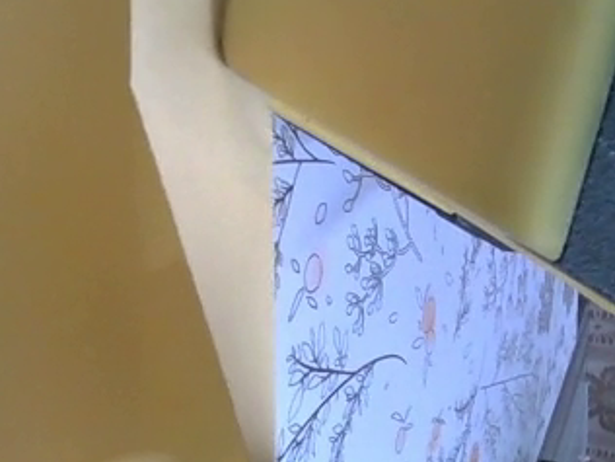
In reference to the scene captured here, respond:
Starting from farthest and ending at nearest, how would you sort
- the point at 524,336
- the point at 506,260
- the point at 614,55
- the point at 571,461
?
the point at 571,461, the point at 524,336, the point at 506,260, the point at 614,55

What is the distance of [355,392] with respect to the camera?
0.667 ft

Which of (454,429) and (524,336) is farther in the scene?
(524,336)

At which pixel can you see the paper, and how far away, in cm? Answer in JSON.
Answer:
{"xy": [8, 123], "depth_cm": 7.9}

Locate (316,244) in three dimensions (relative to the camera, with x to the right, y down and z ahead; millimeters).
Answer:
(2, 3, 176)

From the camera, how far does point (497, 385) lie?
366mm

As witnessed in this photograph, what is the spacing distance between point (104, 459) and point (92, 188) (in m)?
0.03

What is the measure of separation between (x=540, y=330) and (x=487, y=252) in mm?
157

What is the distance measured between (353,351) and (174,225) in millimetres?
121

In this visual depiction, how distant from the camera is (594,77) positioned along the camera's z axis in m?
0.07

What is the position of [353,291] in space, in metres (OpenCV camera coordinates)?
(0.011, 0.016, 0.198)

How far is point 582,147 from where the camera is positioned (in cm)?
6.8

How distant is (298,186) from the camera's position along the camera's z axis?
0.542 feet

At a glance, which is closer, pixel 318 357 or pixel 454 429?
pixel 318 357

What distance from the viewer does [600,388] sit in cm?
70.1

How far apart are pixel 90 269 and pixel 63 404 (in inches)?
0.66

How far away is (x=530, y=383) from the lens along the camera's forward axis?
0.45 m

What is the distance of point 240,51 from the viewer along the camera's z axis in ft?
0.27
